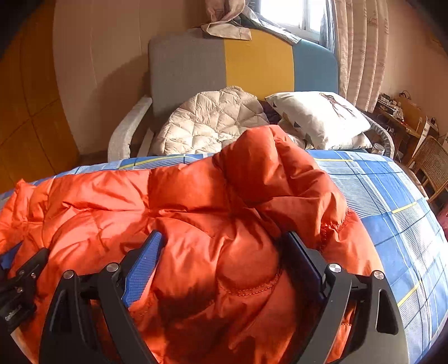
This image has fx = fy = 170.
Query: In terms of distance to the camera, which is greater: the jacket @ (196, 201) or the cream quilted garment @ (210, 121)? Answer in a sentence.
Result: Checking the jacket @ (196, 201) against the cream quilted garment @ (210, 121), the farther from the camera turns out to be the cream quilted garment.
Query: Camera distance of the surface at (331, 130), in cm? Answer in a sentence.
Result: The surface at (331, 130) has a depth from the camera of 50 cm.
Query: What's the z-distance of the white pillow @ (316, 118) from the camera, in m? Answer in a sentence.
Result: The camera is separated from the white pillow @ (316, 118) by 0.51 m.
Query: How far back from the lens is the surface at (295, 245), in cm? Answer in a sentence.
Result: From where the picture was taken, the surface at (295, 245) is about 9 cm away.
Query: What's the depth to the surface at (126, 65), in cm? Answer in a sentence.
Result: Measured from the camera, the surface at (126, 65) is 79 cm away.
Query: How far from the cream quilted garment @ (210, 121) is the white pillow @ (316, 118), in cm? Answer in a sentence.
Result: The white pillow @ (316, 118) and the cream quilted garment @ (210, 121) are 39 cm apart.
